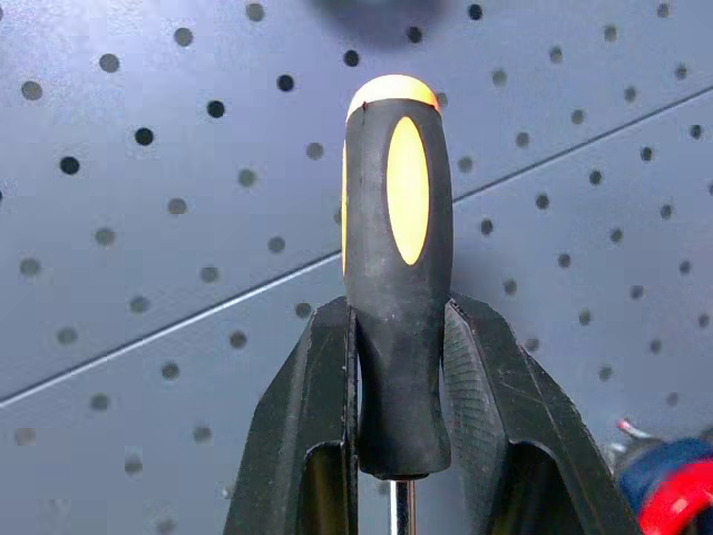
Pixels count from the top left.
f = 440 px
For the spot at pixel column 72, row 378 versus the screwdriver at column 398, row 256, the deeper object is the spot at pixel column 72, row 378.
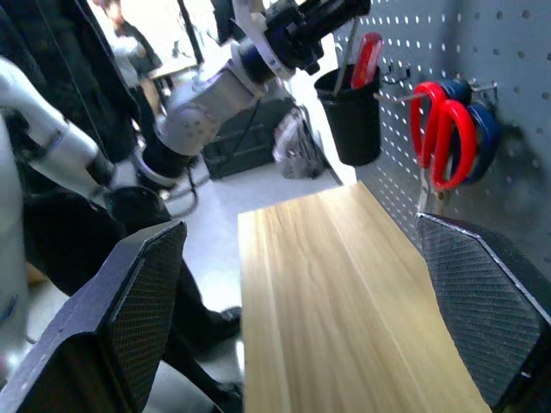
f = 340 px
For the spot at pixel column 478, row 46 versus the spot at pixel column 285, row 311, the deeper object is the spot at pixel column 285, row 311.
